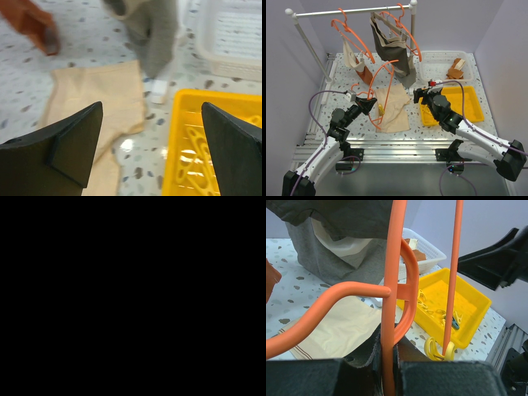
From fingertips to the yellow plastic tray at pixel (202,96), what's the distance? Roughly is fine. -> About 185 millimeters
